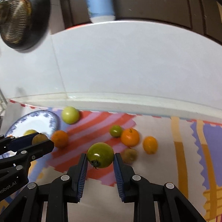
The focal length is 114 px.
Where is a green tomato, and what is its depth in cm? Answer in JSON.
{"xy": [100, 155], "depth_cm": 10.7}
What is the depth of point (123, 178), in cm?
7.6
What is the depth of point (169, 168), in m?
0.184
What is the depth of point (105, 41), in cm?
19.8
